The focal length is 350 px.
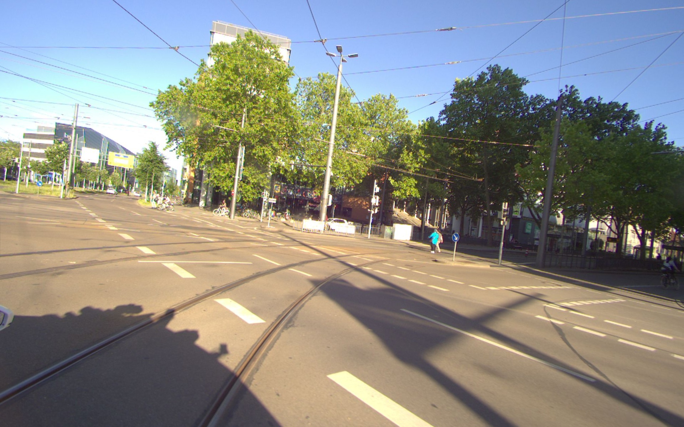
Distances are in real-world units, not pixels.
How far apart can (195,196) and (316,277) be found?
62.5 m

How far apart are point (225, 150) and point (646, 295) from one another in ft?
127

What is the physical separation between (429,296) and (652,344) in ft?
13.5

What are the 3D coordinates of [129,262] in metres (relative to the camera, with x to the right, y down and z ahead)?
(-4.56, 0.81, 7.49)

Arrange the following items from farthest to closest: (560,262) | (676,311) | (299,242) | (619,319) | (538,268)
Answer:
1. (560,262)
2. (538,268)
3. (299,242)
4. (676,311)
5. (619,319)

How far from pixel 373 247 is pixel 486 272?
25.9 ft

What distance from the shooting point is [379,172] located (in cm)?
5212

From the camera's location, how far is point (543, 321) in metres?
7.18

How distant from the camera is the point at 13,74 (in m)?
14.0

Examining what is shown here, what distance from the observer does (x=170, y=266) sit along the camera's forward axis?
7605 millimetres

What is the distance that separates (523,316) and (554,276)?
43.7ft

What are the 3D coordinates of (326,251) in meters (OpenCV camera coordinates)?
(-0.74, 1.19, 15.40)

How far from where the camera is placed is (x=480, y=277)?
1315 centimetres

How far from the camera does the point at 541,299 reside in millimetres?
10192

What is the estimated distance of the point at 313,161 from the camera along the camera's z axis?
164 ft

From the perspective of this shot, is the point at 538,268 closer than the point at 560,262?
Yes

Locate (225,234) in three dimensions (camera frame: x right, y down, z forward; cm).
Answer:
(-585, 54, 1745)

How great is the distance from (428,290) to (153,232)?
11.3m

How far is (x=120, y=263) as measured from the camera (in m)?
7.35

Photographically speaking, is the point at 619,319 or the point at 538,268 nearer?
the point at 619,319

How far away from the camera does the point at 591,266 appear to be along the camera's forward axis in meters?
25.5

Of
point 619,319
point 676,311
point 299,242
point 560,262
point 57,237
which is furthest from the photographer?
point 560,262
